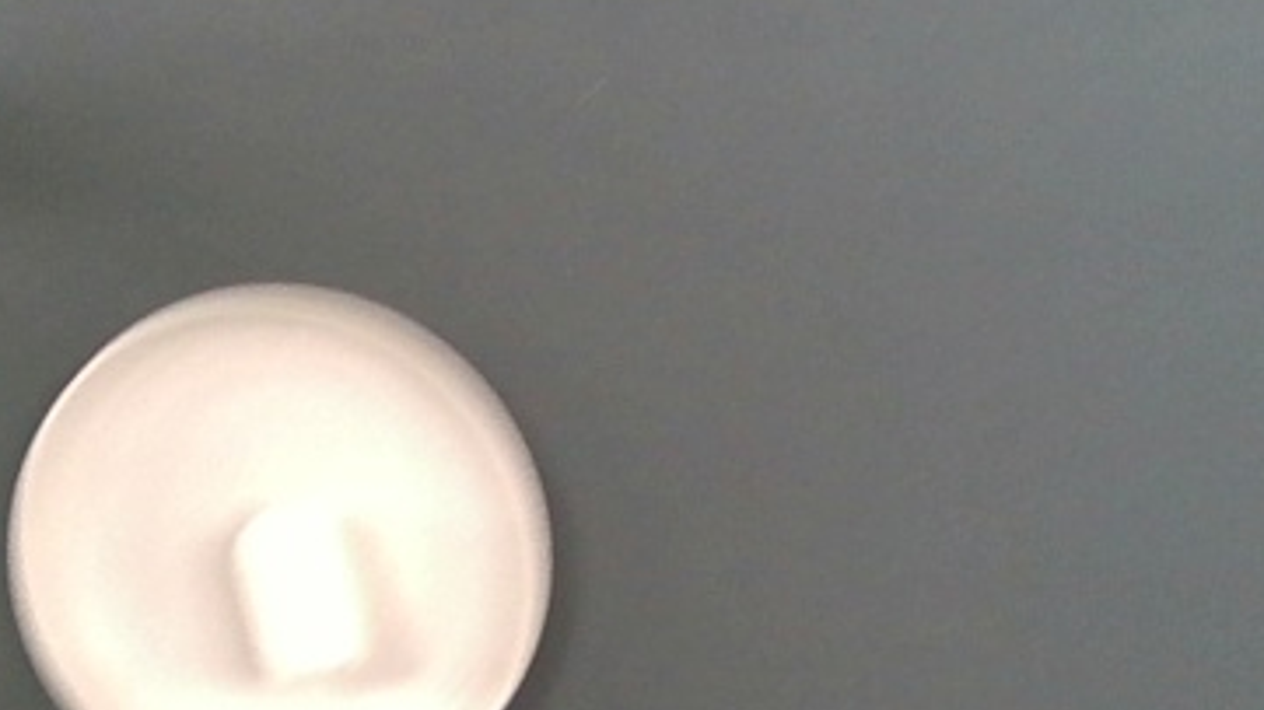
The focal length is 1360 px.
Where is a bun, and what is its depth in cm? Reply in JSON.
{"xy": [292, 589], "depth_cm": 47.8}
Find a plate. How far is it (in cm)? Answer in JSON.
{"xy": [141, 617], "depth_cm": 51.9}
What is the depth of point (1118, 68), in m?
0.457
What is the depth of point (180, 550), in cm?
51.5
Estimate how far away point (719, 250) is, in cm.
48.2
